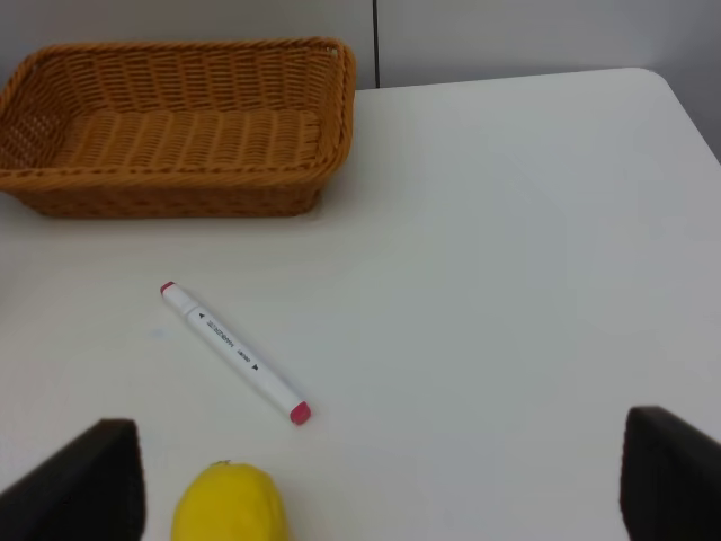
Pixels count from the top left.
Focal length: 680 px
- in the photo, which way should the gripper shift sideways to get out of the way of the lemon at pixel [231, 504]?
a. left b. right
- b
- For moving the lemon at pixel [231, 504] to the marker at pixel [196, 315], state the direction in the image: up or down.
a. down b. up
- b
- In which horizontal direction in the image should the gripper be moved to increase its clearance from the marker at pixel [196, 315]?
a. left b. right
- b
